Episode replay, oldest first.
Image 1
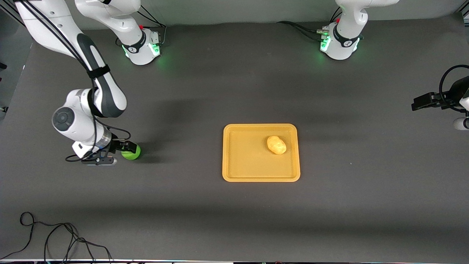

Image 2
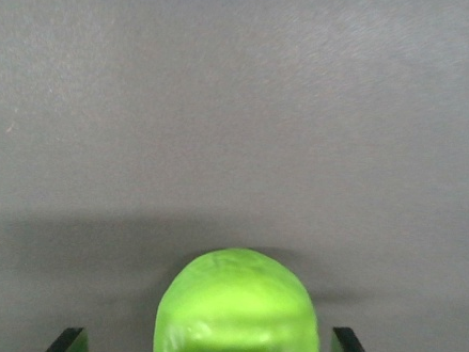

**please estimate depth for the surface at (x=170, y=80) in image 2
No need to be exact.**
8 inches

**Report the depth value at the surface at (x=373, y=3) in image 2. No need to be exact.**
8 inches

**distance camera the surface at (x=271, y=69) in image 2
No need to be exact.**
8 inches

